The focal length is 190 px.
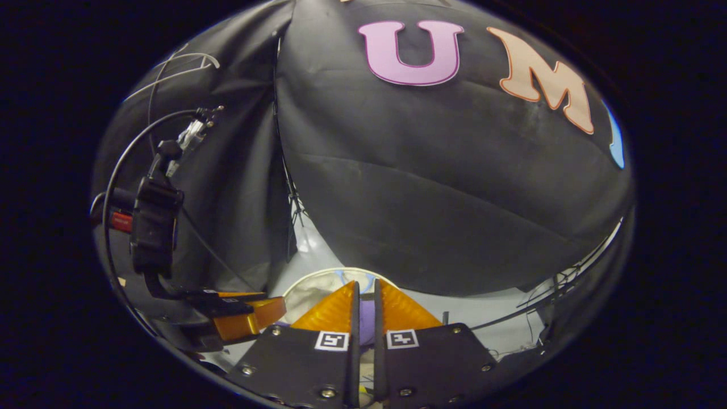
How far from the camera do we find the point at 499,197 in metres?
0.409

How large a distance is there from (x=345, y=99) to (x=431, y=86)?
25.8 cm

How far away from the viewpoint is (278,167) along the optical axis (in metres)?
0.691

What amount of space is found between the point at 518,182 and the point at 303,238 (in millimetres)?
1132

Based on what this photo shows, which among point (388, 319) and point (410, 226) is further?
point (410, 226)

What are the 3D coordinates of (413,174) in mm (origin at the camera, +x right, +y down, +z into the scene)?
(141, -113, 501)

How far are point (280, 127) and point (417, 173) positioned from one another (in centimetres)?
56.0

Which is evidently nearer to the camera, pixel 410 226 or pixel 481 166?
pixel 481 166

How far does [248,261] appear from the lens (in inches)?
26.93

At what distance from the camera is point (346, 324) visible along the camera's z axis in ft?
0.262

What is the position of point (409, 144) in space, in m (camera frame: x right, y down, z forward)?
(0.122, -0.204, 0.458)

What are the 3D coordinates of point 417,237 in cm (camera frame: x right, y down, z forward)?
(18.7, 11.4, 62.2)

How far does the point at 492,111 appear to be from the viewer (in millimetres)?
299

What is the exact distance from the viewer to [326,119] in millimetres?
509

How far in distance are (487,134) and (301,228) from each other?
107.7 centimetres

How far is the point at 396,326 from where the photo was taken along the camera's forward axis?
0.255ft

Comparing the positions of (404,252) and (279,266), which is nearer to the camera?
(404,252)

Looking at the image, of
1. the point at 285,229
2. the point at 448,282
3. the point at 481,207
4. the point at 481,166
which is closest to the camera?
the point at 481,166

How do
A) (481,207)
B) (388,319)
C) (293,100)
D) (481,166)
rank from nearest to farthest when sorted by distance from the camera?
(388,319), (481,166), (481,207), (293,100)

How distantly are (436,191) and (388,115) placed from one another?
282 millimetres

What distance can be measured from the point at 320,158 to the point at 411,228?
0.427 metres

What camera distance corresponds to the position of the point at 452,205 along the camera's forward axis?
0.495 meters

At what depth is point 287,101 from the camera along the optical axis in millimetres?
508
